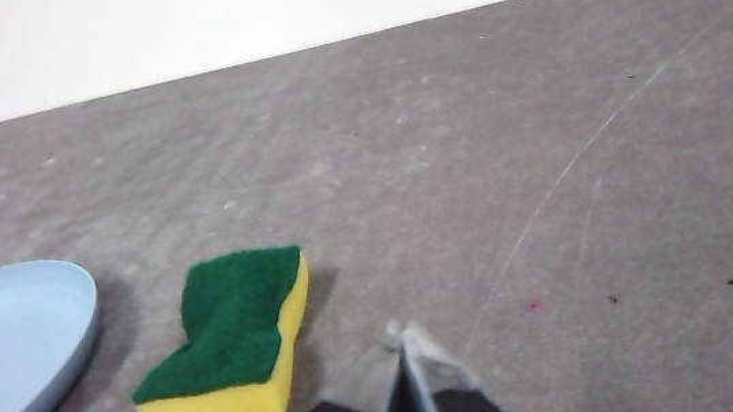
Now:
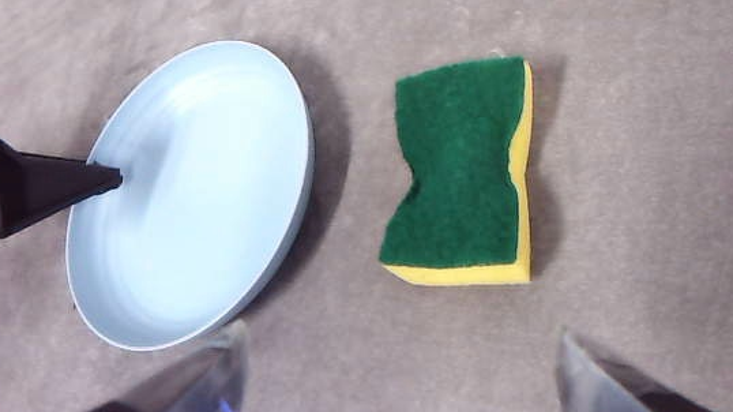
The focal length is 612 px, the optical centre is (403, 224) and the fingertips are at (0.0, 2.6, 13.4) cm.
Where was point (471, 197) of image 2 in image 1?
[237, 333]
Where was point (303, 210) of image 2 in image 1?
[64, 386]
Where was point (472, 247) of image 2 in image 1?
[229, 369]
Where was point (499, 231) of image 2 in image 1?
[258, 355]
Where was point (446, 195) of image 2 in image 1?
[214, 335]
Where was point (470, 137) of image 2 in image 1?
[246, 295]
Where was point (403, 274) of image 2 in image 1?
out of view
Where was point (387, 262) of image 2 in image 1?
[140, 400]
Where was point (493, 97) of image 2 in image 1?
[272, 270]
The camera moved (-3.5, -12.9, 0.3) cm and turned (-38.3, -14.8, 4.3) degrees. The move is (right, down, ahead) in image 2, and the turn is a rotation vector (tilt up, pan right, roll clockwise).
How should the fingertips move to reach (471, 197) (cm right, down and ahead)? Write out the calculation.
In image 1: (237, 333)
Lens distortion: small
With the camera's turn undone = (237, 333) rotated by (38.3, 14.8, -4.3) degrees = (388, -95)
Disparity in y = -95 - 197 = -292 px
Pixels from centre = -95 - 224 = -319 px
Depth = (focal length × move down - pixels from centre × move ahead) / disparity = (612 × (-12.9) - (-319) × 0.3) / (-292) = (-7894.8 - (-95.7)) / (-292) = -7799.1 / (-292) = 26.7 cm
Right of the camera = (x - centre x) × depth / focal length = (471 - 403) × 26.7 / 612 = 3.0 cm
Down from the camera = (y - centre y) × depth / focal length = (197 - 224) × 26.7 / 612 = -1.2 cm
From the fingertips = (right, down, depth) - fingertips = (3.0, -1.2, 26.7) - (0.0, 2.6, 13.4) = (3.0, -3.8, 13.3) cm
Between the fingers? no
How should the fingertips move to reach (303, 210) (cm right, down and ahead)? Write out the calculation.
In image 1: (64, 386)
Lens distortion: small
With the camera's turn undone = (64, 386) rotated by (38.3, 14.8, -4.3) degrees = (240, -20)
Disparity in y = -20 - 210 = -230 px
Pixels from centre = -20 - 224 = -244 px
Depth = (focal length × move down - pixels from centre × move ahead) / disparity = (612 × (-12.9) - (-244) × 0.3) / (-230) = (-7894.8 - (-73.2)) / (-230) = -7821.6 / (-230) = 34.0 cm
Right of the camera = (x - centre x) × depth / focal length = (303 - 403) × 34.0 / 612 = -5.6 cm
Down from the camera = (y - centre y) × depth / focal length = (210 - 224) × 34.0 / 612 = -0.8 cm
From the fingertips = (right, down, depth) - fingertips = (-5.6, -0.8, 34.0) - (0.0, 2.6, 13.4) = (-5.6, -3.4, 20.6) cm
Between the fingers? no
